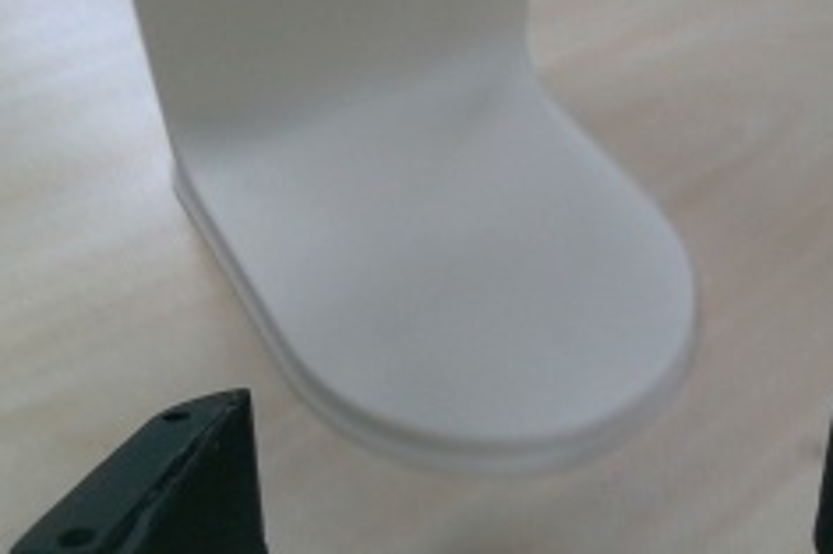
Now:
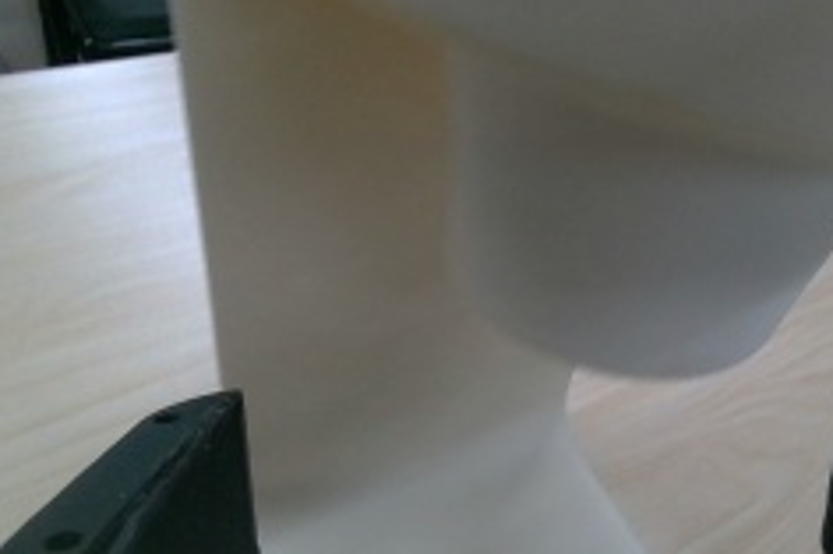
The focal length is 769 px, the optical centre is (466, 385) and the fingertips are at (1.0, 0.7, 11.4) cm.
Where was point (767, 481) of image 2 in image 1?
[756, 123]
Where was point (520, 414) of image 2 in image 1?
[484, 34]
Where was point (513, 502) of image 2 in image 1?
[478, 139]
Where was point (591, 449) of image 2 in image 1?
[559, 91]
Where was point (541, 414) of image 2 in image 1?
[508, 35]
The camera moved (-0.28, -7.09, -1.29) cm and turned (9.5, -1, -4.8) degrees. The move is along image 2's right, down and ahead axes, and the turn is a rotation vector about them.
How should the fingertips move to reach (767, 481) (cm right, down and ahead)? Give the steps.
Same point in image 1: (756, 123)
Lens distortion: small
Corrected for the turn = (756, 123) rotated by (-9.5, 1, 4.8) degrees = (775, 282)
Parallax in y = 282 − 481 = -199 px
Pixels from centre = 282 − 385 = -103 px
Depth = (focal length × move down − pixels from centre × move ahead) / parallax = (769 × (-7.09) − (-103) × (-1.29)) / (-199) = (-5452.21 − 132.87) / (-199) = -5585.08 / (-199) = 28.1 cm
Right of the camera = (x − centre x) × depth / focal length = (767 − 466) × 28.1 / 769 = 11.0 cm
Down from the camera = (y − centre y) × depth / focal length = (481 − 385) × 28.1 / 769 = 3.5 cm
From the fingertips = (right, down, depth) − fingertips = (11.0, 3.5, 28.1) − (1.0, 0.7, 11.4) = (10.0, 2.8, 16.7) cm
Is that point where the fingertips would close? no
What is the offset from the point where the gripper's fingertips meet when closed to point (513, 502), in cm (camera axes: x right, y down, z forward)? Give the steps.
Same point in image 1: (478, 139)
Lens distortion: small
Corrected for the turn = (478, 139) rotated by (-9.5, 1, 4.8) degrees = (505, 276)
Parallax in y = 276 − 502 = -226 px
Pixels from centre = 276 − 385 = -109 px
Depth = (focal length × move down − pixels from centre × move ahead) / parallax = (769 × (-7.09) − (-109) × (-1.29)) / (-226) = (-5452.21 − 140.61) / (-226) = -5592.82 / (-226) = 24.7 cm
Right of the camera = (x − centre x) × depth / focal length = (513 − 466) × 24.7 / 769 = 1.5 cm
Down from the camera = (y − centre y) × depth / focal length = (502 − 385) × 24.7 / 769 = 3.8 cm
From the fingertips = (right, down, depth) − fingertips = (1.5, 3.8, 24.7) − (1.0, 0.7, 11.4) = (0.5, 3.1, 13.3) cm
Is that point where the fingertips would close? no
